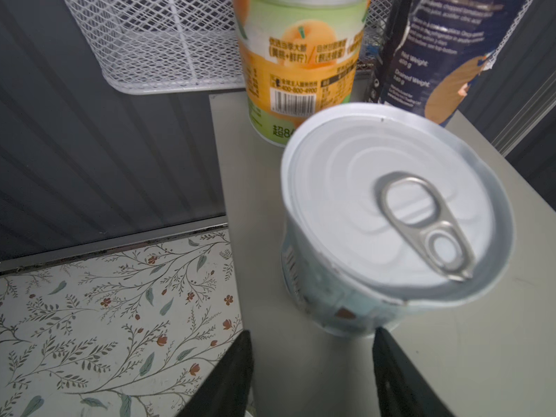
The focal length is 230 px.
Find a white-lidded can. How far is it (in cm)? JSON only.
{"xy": [399, 244], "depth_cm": 6.7}
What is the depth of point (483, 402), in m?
0.099
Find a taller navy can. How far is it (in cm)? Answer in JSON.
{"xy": [447, 35], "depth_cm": 12.7}
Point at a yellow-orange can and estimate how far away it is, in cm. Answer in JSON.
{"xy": [299, 39], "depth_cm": 11.2}
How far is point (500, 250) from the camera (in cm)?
6.9
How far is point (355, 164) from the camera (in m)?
0.083
